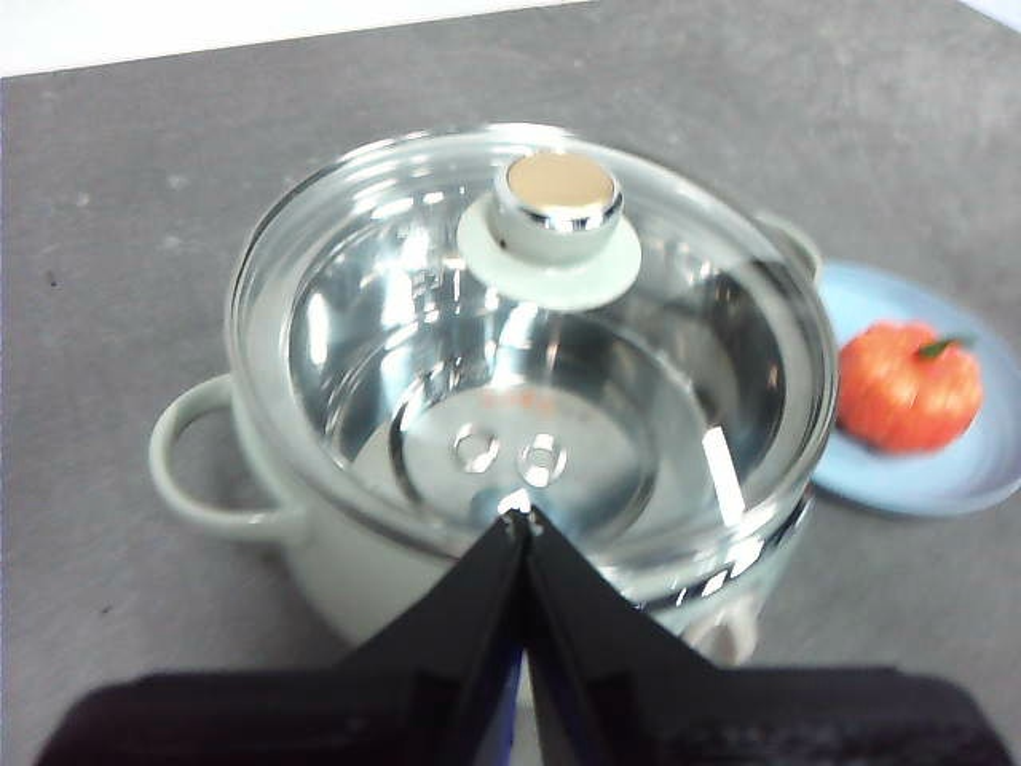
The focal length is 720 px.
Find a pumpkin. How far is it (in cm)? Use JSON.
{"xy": [910, 385], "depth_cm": 39.2}
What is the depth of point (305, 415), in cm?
26.0
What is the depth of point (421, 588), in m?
0.246
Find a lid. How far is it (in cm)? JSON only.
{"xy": [551, 241], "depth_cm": 24.6}
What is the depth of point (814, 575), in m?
0.382
